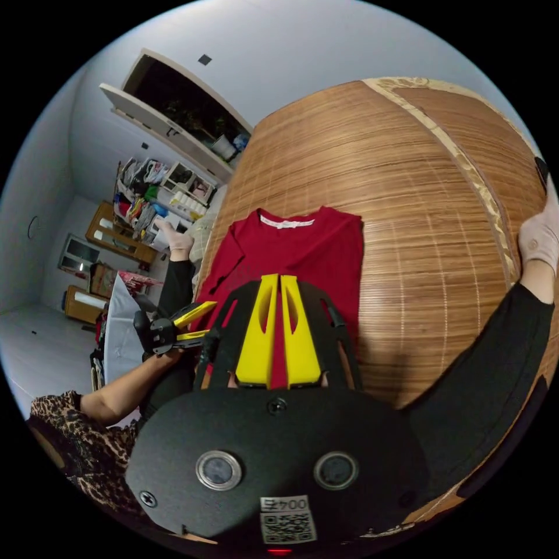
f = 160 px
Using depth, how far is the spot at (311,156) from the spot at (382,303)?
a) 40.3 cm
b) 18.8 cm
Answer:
a
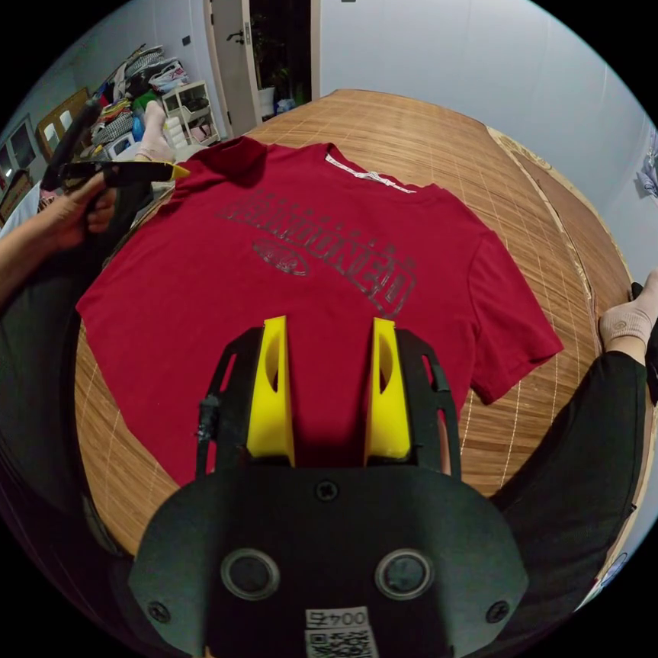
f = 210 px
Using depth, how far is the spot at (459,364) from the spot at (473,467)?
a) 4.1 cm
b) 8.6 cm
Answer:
b
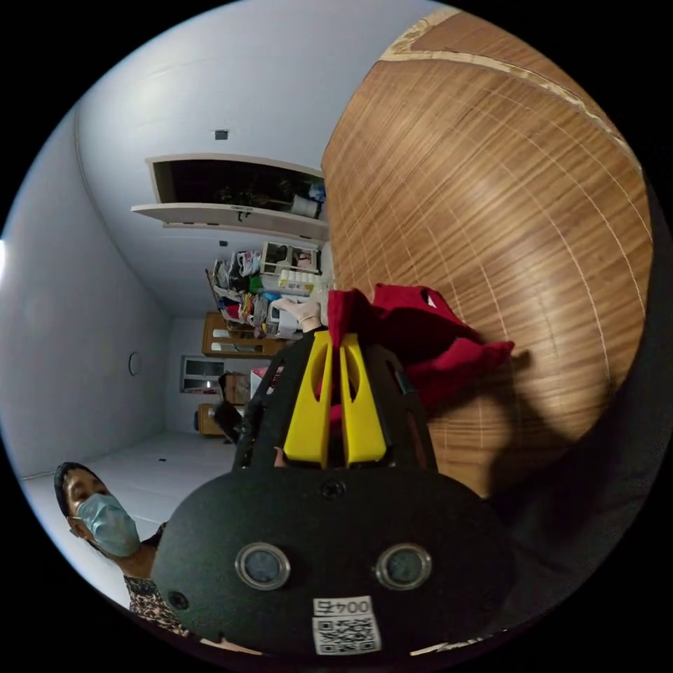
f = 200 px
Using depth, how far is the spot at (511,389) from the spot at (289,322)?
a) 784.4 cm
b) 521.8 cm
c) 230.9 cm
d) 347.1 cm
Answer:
c
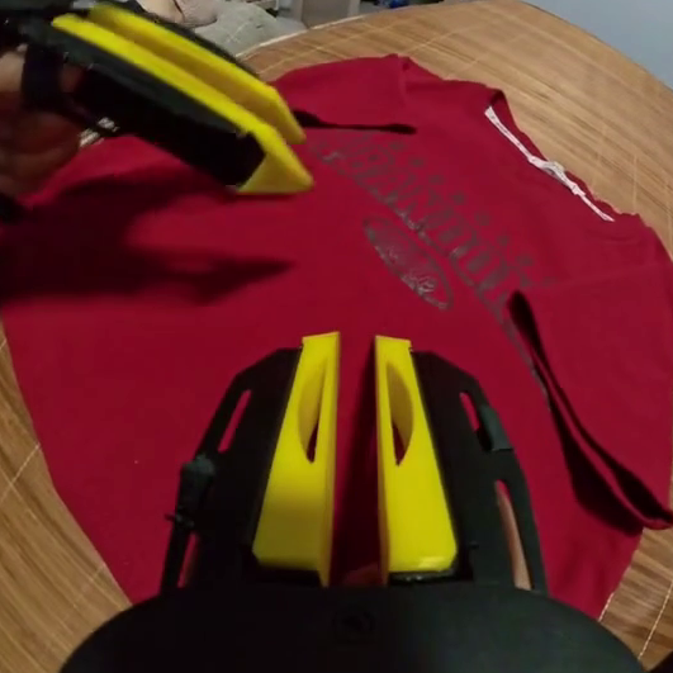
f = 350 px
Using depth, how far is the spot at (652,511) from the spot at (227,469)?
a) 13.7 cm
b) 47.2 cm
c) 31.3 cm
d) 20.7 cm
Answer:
d
